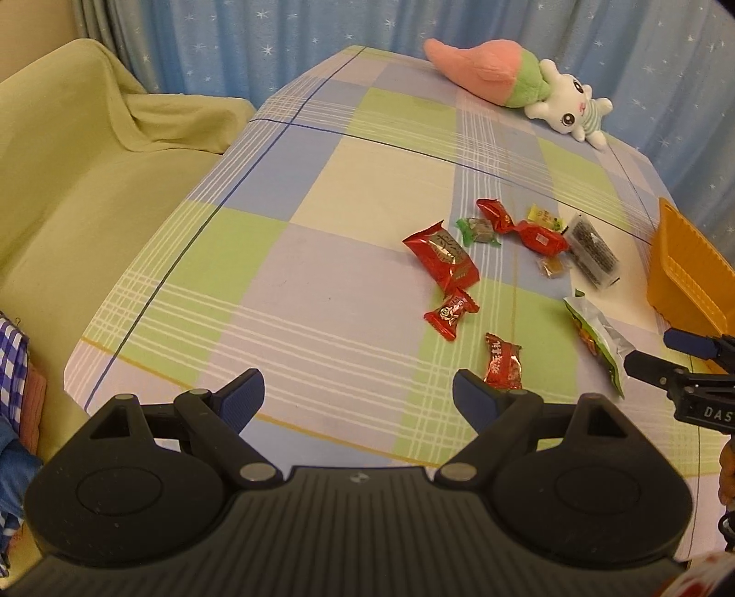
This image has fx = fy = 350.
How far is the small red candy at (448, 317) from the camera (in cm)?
28.4
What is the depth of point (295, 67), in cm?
80.7
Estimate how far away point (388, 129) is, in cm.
43.3
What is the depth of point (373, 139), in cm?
41.6
